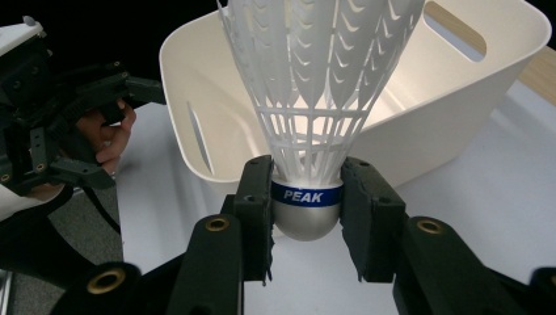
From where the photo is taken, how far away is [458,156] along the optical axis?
30.3 centimetres

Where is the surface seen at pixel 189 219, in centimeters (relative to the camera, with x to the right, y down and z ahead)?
(-9.9, 7.0, 31.9)

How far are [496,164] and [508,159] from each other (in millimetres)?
14

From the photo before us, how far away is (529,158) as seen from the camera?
29.1cm

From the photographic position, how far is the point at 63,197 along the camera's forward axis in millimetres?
326

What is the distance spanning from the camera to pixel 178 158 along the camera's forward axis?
0.36 meters

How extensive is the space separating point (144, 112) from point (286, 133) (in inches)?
15.77

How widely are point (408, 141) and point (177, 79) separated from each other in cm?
20.2

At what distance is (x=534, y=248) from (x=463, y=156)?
0.10m

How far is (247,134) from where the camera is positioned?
36.2cm

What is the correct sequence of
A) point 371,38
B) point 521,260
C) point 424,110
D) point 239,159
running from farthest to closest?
1. point 239,159
2. point 521,260
3. point 424,110
4. point 371,38

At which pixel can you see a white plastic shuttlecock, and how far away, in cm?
(308, 112), 6.5 cm

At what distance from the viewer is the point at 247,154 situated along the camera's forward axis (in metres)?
0.35

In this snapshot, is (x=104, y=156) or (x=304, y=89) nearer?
(x=304, y=89)

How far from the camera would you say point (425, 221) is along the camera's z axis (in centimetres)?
6.8

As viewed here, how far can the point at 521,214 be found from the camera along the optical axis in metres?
0.27

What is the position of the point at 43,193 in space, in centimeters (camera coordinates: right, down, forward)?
(-24.1, 3.7, 29.2)

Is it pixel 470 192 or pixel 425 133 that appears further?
pixel 470 192
